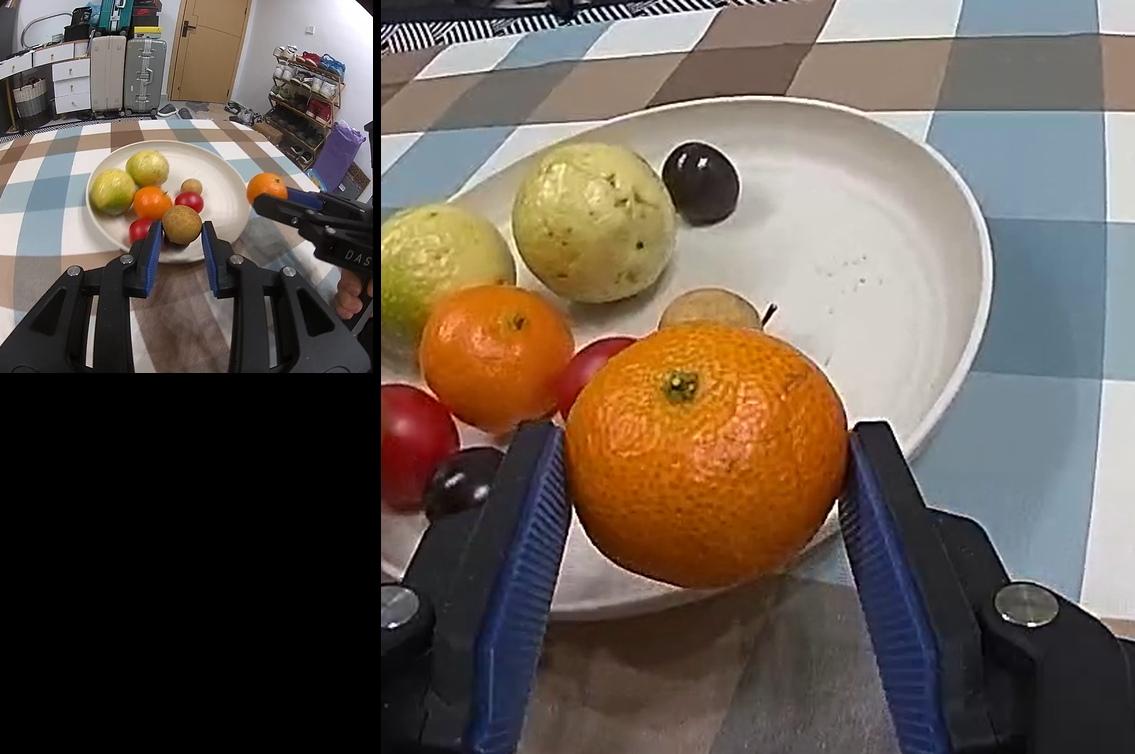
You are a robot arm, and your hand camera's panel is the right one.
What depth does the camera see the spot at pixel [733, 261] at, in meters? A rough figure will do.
0.27 meters
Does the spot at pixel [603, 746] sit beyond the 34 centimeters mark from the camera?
no
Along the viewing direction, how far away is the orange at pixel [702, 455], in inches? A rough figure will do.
5 inches
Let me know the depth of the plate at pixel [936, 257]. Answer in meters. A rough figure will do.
0.24 meters
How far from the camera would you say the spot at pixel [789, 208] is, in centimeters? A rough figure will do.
28 centimeters
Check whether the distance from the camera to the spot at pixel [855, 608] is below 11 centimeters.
no
